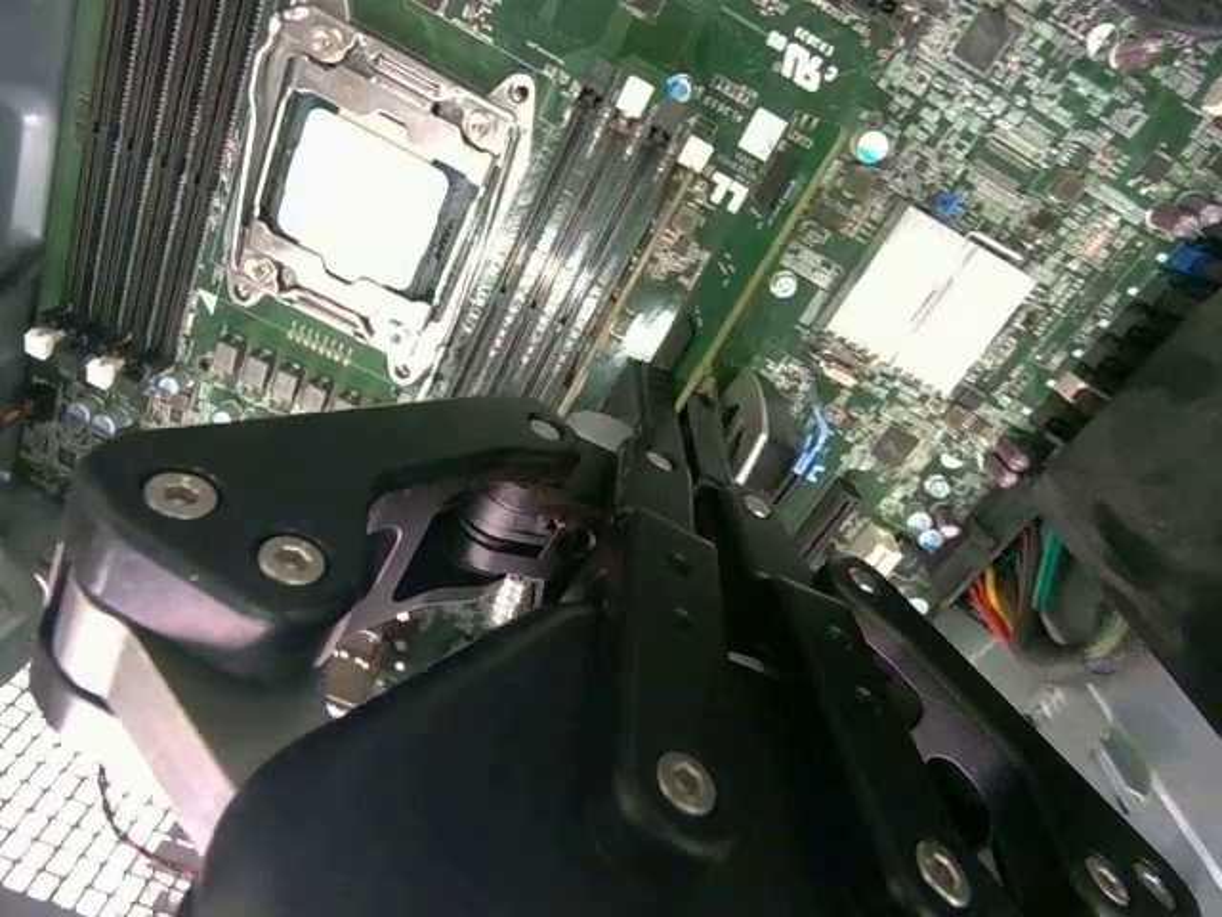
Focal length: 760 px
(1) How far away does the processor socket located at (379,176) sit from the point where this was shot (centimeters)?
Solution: 21.4 cm
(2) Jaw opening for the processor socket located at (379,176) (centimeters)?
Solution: 7.5 cm
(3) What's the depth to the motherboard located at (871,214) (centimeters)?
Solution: 21.6 cm
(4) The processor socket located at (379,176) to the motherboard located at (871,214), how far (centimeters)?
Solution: 14.1 cm
